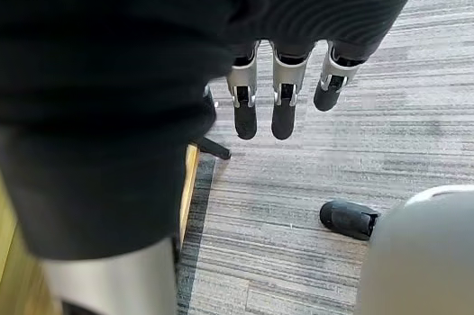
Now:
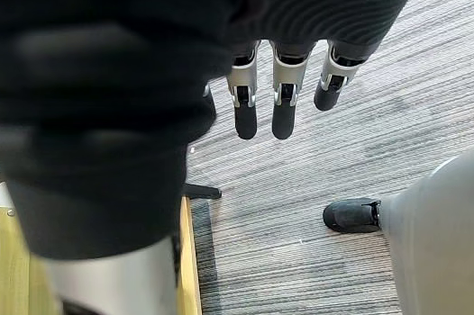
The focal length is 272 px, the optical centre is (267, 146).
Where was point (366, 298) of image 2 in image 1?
[334, 296]
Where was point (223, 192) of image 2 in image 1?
[232, 154]
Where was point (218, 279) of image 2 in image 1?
[203, 233]
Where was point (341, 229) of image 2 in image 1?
[334, 227]
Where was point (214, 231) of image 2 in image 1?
[212, 188]
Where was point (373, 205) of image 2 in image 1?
[372, 217]
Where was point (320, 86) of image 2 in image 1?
on the gripper
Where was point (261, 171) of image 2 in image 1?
[276, 148]
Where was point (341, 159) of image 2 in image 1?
[357, 163]
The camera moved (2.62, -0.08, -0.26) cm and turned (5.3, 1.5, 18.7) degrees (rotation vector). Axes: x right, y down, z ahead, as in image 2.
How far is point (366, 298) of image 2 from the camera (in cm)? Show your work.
In image 1: (334, 296)
Lens distortion: small
Corrected for the turn = (334, 296) rotated by (-5.3, -1.5, -18.7) degrees = (381, 298)
Shift in x = 381 - 366 = 15 px
Pixels from centre = 381 - 267 = 114 px
Depth = (focal length * move right - pixels from centre * move ahead) / shift = (272 * 2.62 - 114 * (-0.26)) / 15 = (712.64 - (-29.64)) / 15 = 742.28 / 15 = 49.5 cm
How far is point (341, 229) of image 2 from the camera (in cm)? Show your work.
In image 1: (334, 227)
Lens distortion: small
Corrected for the turn = (334, 227) rotated by (-5.3, -1.5, -18.7) degrees = (355, 229)
Shift in x = 355 - 341 = 14 px
Pixels from centre = 355 - 267 = 88 px
Depth = (focal length * move right - pixels from centre * move ahead) / shift = (272 * 2.62 - 88 * (-0.26)) / 14 = (712.64 - (-22.88)) / 14 = 735.52 / 14 = 52.5 cm
